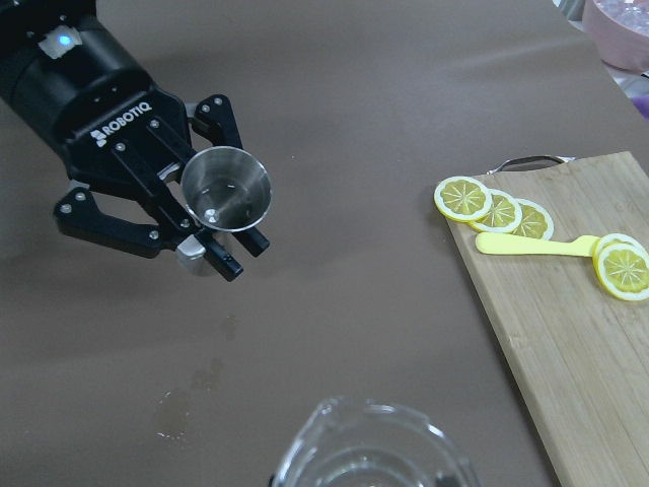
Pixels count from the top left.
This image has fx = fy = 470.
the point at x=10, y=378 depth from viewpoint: 15.5 inches.
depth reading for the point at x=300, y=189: 20.3 inches.
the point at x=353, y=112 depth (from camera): 22.9 inches.
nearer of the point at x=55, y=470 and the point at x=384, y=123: The point at x=55, y=470.
